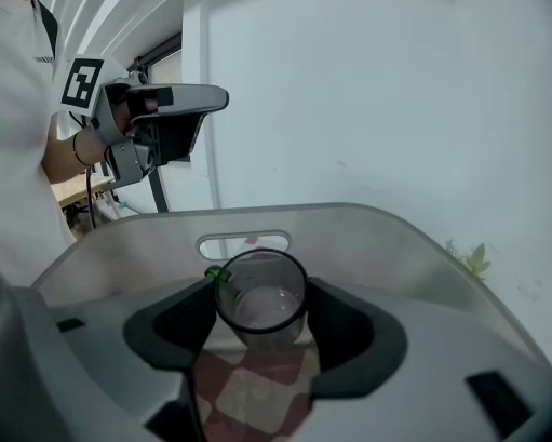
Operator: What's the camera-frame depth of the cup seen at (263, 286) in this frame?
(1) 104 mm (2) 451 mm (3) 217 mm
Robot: 1
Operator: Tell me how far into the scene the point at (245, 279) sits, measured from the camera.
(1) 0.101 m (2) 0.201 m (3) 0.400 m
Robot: 1
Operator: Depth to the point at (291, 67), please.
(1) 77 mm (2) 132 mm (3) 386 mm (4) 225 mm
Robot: 3
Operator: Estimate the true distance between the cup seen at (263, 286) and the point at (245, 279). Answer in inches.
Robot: 0.5 in
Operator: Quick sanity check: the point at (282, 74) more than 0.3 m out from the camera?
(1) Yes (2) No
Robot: 1
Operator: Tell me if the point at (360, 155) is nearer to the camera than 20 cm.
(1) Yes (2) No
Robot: 2
